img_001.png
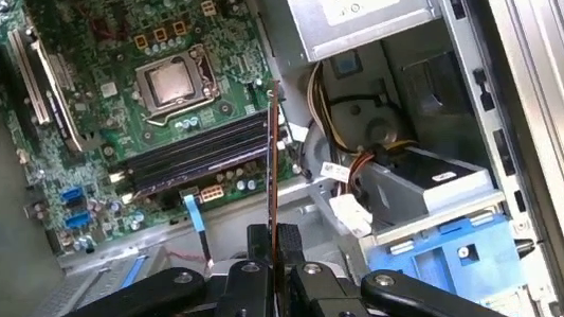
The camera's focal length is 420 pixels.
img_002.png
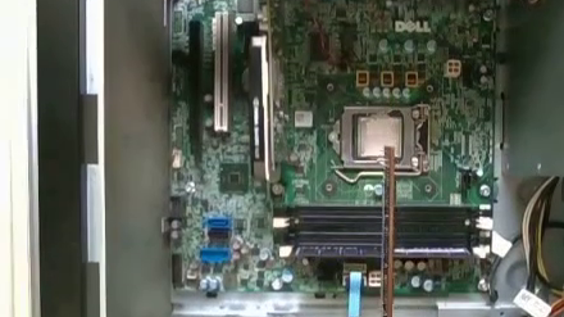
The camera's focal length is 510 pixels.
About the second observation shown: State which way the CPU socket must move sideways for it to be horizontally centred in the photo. left
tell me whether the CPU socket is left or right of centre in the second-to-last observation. left
